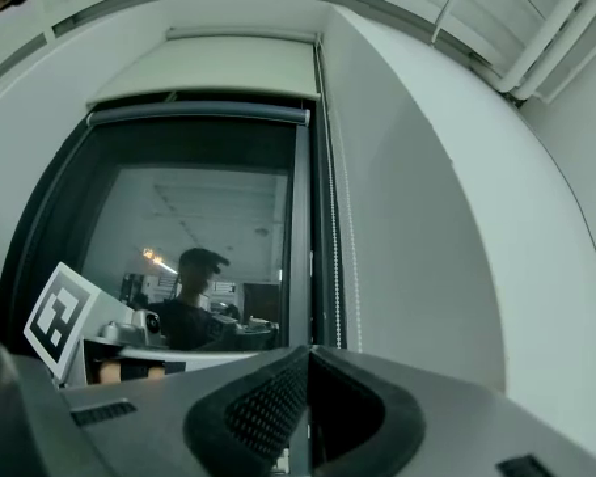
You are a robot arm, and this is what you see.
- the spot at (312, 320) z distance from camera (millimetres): 311
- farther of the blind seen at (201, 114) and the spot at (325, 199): blind seen at (201, 114)
